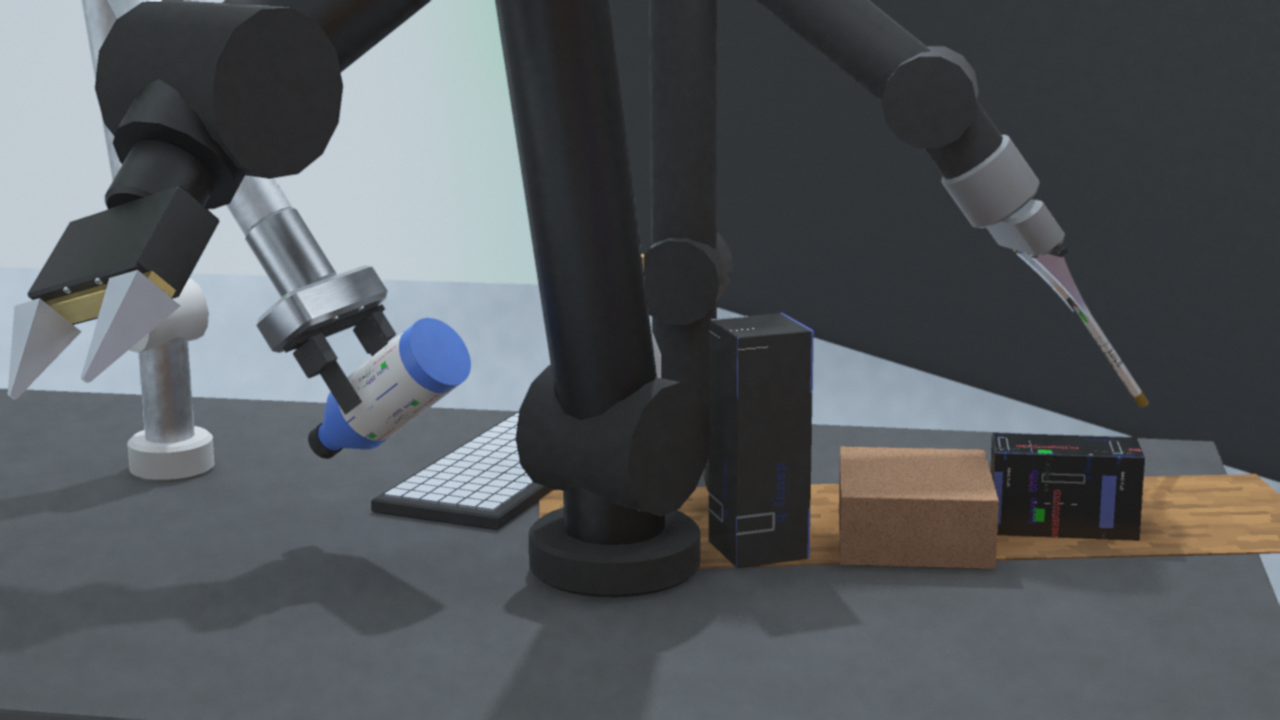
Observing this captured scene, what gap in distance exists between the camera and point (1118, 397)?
4.785 metres

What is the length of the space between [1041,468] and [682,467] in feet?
1.070

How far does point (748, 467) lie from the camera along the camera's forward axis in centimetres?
155.3

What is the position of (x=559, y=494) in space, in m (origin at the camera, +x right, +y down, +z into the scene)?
(-0.075, 0.126, 1.758)

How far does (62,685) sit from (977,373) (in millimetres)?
4070

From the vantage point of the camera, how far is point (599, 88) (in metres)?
1.401

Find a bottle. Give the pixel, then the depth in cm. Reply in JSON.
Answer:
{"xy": [395, 388], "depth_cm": 154.3}

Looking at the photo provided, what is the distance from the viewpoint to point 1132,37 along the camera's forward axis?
14.995ft

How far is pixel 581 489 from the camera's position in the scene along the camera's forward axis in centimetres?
152.6

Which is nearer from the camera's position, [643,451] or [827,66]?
[643,451]

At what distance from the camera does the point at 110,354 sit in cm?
108.8

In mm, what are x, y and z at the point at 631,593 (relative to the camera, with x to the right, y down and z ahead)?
(-7, 188, 1510)

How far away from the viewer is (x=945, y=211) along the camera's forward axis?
5.202 m

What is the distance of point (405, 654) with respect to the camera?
141.3 cm

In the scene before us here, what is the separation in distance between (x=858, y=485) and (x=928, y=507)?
2.56 inches

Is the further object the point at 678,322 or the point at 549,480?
the point at 678,322

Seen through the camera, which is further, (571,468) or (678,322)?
(678,322)

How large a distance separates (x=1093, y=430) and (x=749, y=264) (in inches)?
58.85
